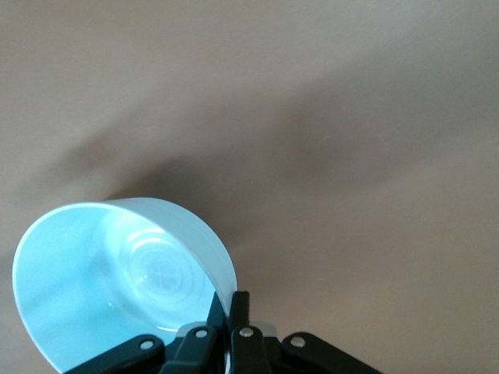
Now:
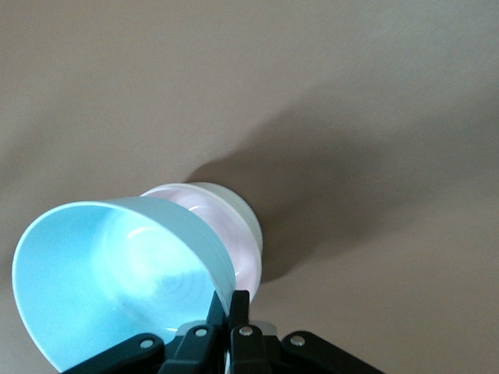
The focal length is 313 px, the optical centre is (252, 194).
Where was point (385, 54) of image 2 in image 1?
[221, 136]
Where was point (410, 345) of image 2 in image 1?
hidden
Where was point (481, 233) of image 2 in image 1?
[282, 245]
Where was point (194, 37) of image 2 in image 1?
[97, 106]
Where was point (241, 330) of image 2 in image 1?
on the gripper
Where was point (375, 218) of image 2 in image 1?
[222, 233]
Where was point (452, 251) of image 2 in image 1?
[267, 254]
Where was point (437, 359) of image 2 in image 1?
[264, 317]
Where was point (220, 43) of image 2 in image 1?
[117, 113]
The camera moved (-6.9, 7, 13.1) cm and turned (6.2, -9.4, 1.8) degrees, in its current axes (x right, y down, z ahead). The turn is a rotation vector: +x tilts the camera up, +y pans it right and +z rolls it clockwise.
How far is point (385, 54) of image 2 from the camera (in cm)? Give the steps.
Same point in image 1: (221, 136)
Lens distortion: small
With the camera's turn undone = (221, 136) rotated by (-6.2, 9.4, -1.8) degrees = (271, 171)
Shift in y = 171 - 54 = 117 px
Pixels from centre = 171 - 194 = -23 px
Depth = (focal length × move down - pixels from centre × move ahead) / shift = (313 × 7 - (-23) × 13.1) / 117 = (2191 - (-301.3)) / 117 = 2492.3 / 117 = 21.3 cm
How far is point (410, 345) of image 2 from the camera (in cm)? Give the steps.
Same point in image 1: hidden, so can't triangulate
Depth by eye ≈ 26.7 cm
